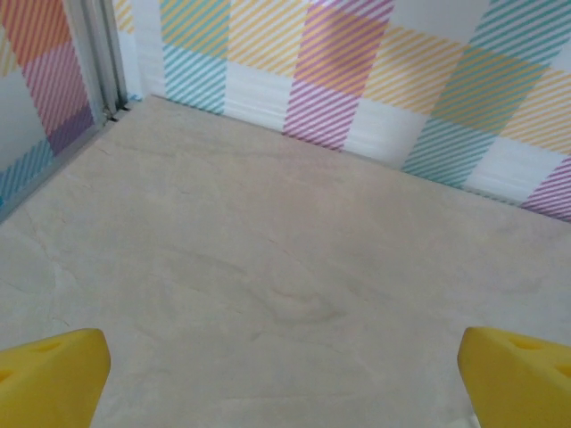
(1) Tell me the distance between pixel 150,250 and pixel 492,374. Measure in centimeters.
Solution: 30.3 centimeters
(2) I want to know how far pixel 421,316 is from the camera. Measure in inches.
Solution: 13.0 inches
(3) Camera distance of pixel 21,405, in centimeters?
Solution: 6.4 centimeters
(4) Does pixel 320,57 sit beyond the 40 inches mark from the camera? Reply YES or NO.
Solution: NO
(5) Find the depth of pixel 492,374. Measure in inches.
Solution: 3.1 inches
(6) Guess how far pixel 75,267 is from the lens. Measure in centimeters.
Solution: 30.6 centimeters
